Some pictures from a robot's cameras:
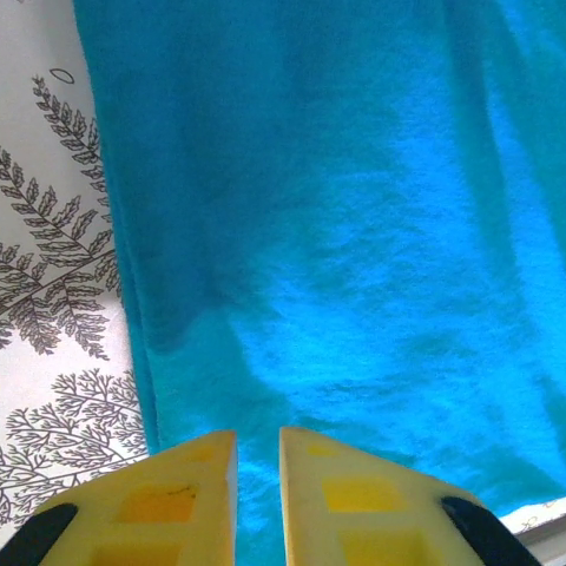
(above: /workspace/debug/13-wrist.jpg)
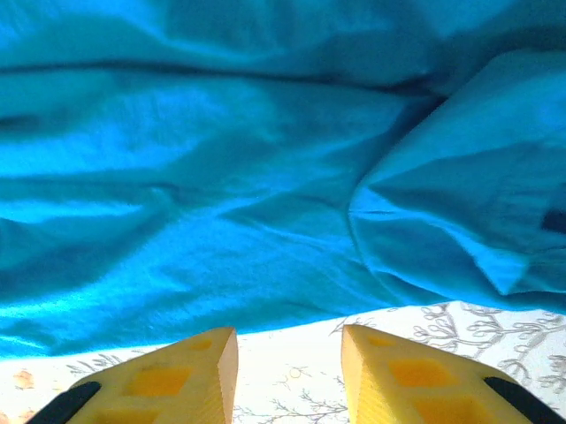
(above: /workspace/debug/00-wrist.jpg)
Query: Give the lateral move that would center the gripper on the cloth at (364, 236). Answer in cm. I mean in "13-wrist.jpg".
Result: 3.0 cm right, more or less.
